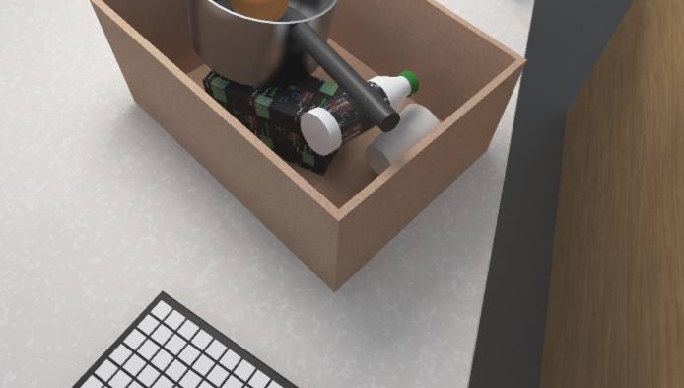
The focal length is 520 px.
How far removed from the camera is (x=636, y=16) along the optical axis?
4.263ft

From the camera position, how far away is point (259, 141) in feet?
1.646

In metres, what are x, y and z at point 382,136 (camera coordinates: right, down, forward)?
(0.052, -0.072, 0.651)

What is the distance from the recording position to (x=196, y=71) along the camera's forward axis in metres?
0.776

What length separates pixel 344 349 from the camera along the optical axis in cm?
56.7

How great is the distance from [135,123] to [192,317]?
0.301m

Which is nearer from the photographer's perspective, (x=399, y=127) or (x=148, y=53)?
(x=148, y=53)

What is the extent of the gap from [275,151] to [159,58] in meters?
0.189

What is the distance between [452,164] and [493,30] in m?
0.350

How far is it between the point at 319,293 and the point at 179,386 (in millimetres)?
173

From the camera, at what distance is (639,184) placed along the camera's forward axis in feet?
3.289

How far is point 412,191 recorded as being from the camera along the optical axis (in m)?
0.571

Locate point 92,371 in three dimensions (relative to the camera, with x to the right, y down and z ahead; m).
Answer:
(-0.251, 0.179, 0.535)

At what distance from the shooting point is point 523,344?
1.304 metres

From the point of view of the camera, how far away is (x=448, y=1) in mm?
891

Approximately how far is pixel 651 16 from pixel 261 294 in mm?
1146

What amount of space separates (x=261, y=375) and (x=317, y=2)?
45.2cm

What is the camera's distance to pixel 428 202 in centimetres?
66.0

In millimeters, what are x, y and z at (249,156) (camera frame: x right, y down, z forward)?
(-92, -38, 527)
